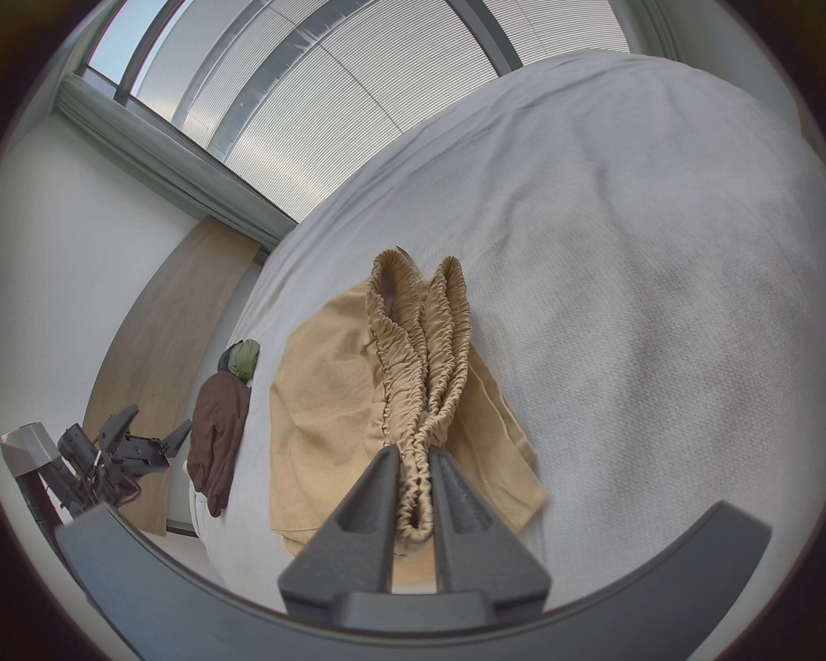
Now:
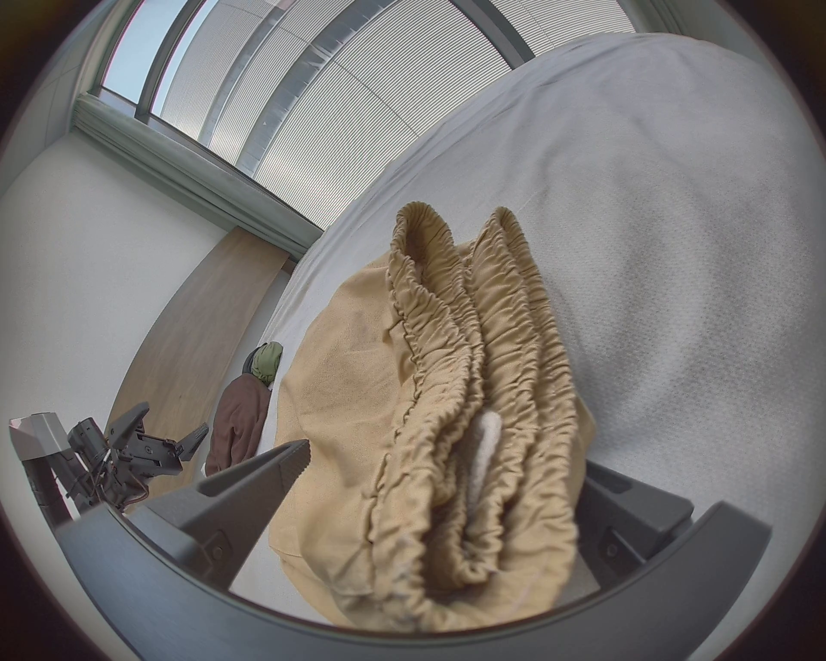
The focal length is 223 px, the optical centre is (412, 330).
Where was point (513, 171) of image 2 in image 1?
[483, 208]
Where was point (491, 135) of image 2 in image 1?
[468, 159]
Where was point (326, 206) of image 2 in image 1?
[299, 195]
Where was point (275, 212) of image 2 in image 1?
[248, 202]
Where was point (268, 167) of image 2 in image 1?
[241, 150]
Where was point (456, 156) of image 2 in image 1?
[434, 174]
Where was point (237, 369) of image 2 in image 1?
[211, 364]
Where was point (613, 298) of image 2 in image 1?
[540, 339]
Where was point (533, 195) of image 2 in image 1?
[496, 239]
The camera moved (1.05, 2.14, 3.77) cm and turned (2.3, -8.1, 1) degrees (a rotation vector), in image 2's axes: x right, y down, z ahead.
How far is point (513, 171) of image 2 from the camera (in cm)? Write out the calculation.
In image 1: (483, 208)
Lens distortion: too large to triangulate
Estimated depth ~ 15.8 cm
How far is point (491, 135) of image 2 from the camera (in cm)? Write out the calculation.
In image 1: (468, 159)
Lens distortion: too large to triangulate
Estimated depth ~ 23.7 cm
